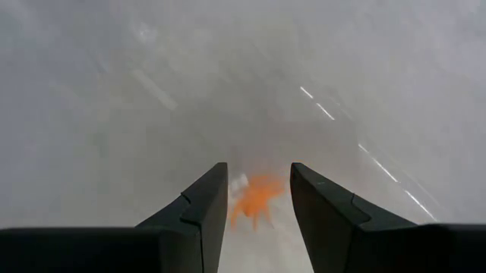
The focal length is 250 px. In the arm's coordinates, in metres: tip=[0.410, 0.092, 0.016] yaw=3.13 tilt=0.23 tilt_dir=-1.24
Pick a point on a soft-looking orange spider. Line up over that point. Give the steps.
Soft-looking orange spider: at (263, 189)
Where the gripper would land: (264, 165)
Error right in the picture ≈ 0.000 m
Error up in the picture ≈ -0.013 m
Picture right, in the arm's axes = (cos(yaw), sin(yaw)) = (cos(3.13), sin(3.13)) = (-1.000, 0.012)
Picture up, in the arm's axes = (-sin(yaw), cos(yaw)) = (-0.012, -1.000)
Move = error right · picture right + error up · picture up = 0.000 · (-1.000, 0.012) + (-0.013) · (-0.012, -1.000) = (0.000, 0.013) m
New position = tip + move = (0.410, 0.092) + (0.000, 0.013) = (0.410, 0.105) m
Distance to move = √(0.000² + 0.013²) = 0.013 m
Lined up to begin with (within 0.02 m)? 0.013 < 0.02, so yes
